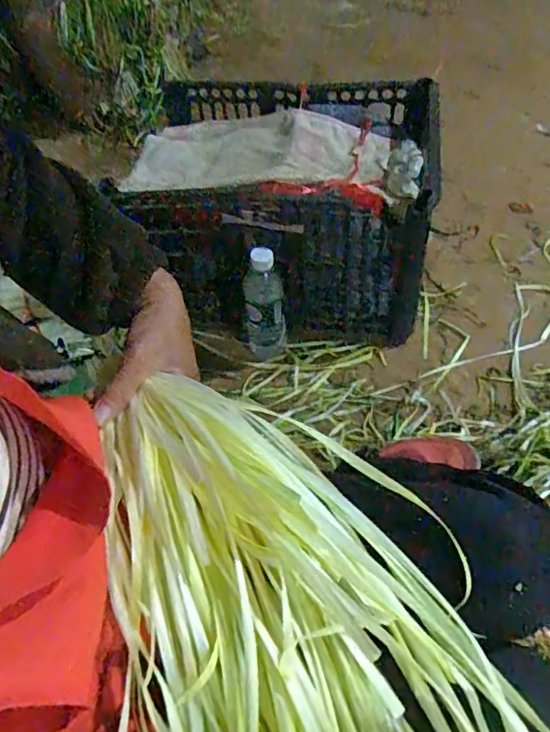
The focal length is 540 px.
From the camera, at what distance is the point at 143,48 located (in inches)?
51.18

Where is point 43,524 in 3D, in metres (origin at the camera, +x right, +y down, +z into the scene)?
(-0.124, 0.085, 0.289)

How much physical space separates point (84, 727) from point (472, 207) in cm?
106.5

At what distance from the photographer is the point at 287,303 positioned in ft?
2.885

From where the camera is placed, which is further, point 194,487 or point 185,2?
point 185,2

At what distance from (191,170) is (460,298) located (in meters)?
0.508

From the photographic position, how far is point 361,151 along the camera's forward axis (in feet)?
2.822

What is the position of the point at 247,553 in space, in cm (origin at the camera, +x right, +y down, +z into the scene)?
(-1.7, 11.2, 32.4)

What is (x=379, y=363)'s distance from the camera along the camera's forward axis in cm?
86.7

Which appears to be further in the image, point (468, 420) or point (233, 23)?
point (233, 23)

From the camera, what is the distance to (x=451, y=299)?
3.092 feet

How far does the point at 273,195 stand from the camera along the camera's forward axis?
0.752m

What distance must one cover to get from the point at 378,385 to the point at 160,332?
508 millimetres

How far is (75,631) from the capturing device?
0.860 ft

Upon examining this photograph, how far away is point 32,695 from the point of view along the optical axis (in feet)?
0.758

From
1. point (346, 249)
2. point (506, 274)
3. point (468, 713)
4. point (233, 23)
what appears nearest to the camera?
point (468, 713)

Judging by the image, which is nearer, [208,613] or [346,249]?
[208,613]

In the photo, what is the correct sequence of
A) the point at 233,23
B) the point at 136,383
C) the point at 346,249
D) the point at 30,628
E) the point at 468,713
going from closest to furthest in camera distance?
the point at 30,628, the point at 468,713, the point at 136,383, the point at 346,249, the point at 233,23

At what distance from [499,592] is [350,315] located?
0.465 meters

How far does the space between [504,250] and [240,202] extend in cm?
54.4

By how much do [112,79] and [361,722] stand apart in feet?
4.777

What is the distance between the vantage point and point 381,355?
0.876 metres

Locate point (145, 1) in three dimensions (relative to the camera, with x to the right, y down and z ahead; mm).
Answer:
(-310, -872, 1262)
